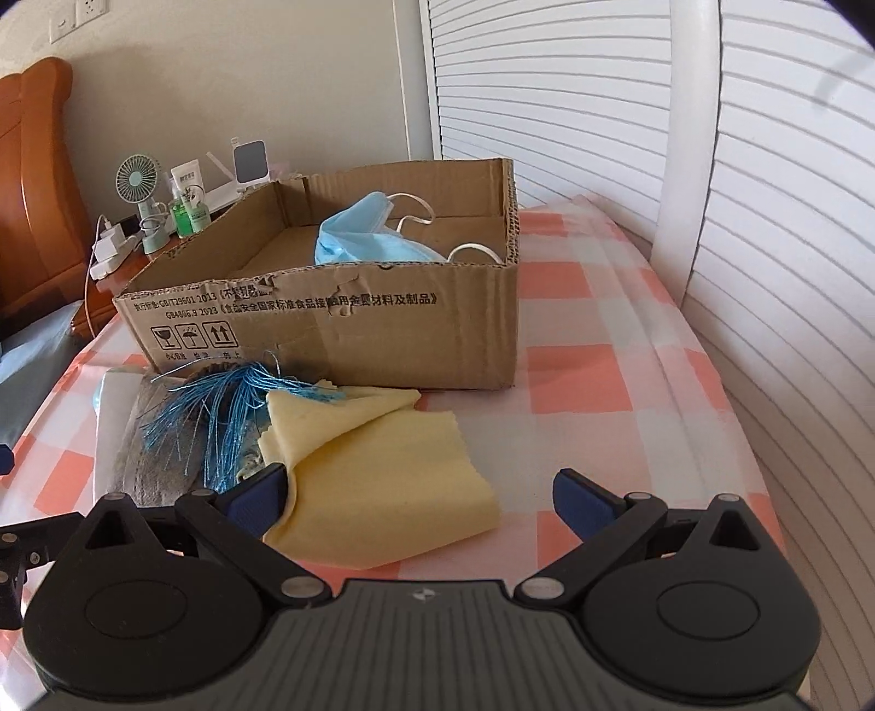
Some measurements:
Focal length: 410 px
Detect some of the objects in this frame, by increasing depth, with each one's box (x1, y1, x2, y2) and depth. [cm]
cardboard box: [114, 159, 518, 389], 19.2 cm
blue tinsel: [143, 363, 343, 493], 19.4 cm
blue face mask: [315, 192, 447, 265], 27.2 cm
white tube: [171, 159, 205, 193], 57.1 cm
white power strip: [89, 232, 142, 281], 62.2 cm
green bottle: [170, 180, 194, 238], 67.8 cm

